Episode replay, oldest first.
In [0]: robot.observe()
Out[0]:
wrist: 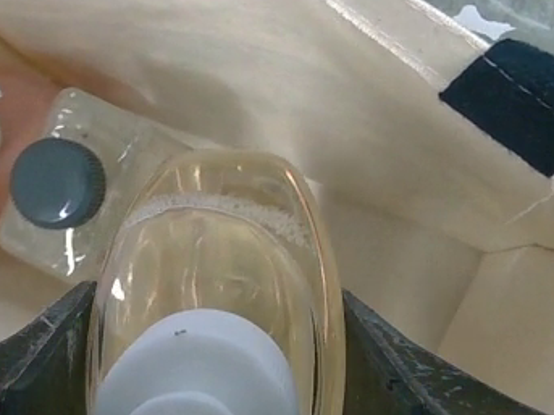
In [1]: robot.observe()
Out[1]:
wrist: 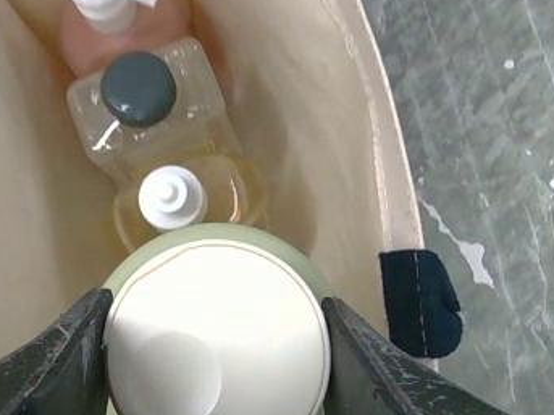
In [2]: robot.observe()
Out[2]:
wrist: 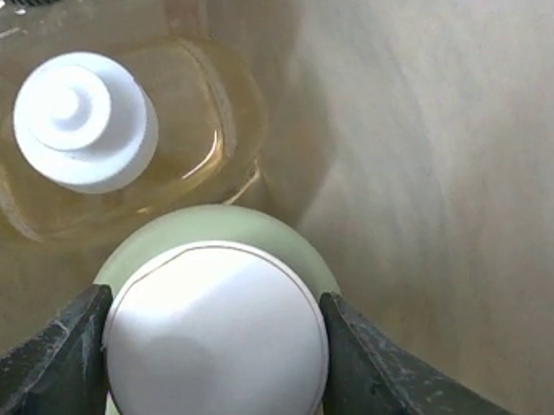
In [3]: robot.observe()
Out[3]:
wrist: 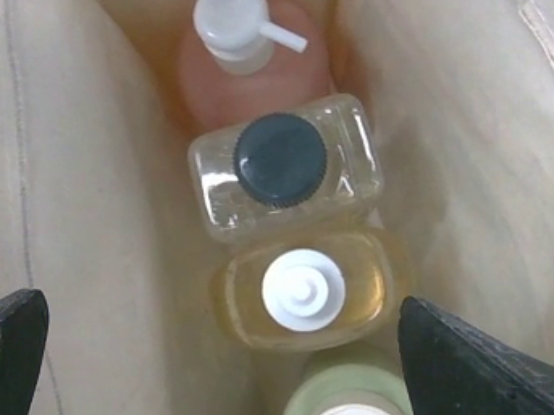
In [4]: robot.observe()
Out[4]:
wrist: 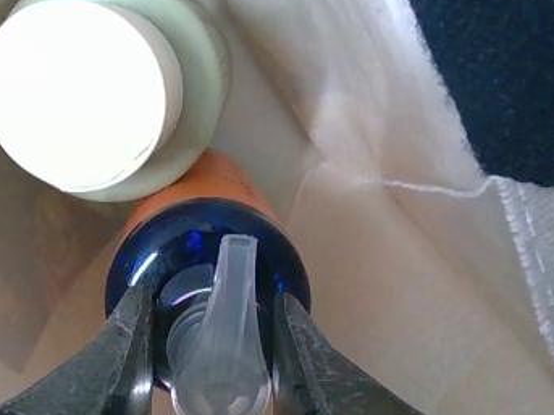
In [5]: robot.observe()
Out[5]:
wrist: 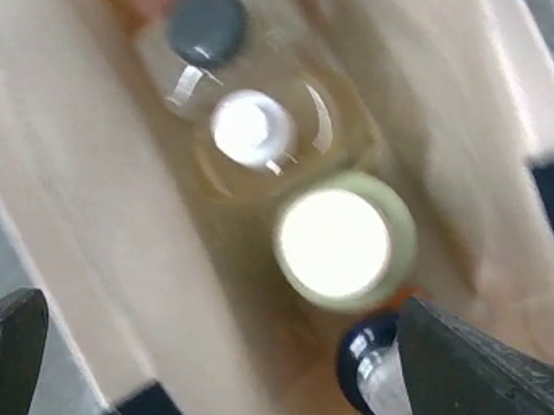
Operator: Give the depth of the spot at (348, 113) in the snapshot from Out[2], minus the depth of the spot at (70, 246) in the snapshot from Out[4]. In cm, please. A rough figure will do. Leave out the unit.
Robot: -4
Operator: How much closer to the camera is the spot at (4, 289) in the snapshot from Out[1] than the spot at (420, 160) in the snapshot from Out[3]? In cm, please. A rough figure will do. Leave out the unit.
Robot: 6
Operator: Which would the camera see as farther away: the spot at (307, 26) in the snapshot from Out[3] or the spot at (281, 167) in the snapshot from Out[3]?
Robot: spot at (307, 26) in the snapshot from Out[3]
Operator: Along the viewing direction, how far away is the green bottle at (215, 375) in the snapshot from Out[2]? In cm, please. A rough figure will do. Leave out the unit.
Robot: 12
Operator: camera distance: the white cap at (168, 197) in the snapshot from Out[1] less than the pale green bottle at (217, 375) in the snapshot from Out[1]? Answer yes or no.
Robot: No
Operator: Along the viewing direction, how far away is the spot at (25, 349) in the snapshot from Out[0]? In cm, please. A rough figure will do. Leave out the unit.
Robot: 10
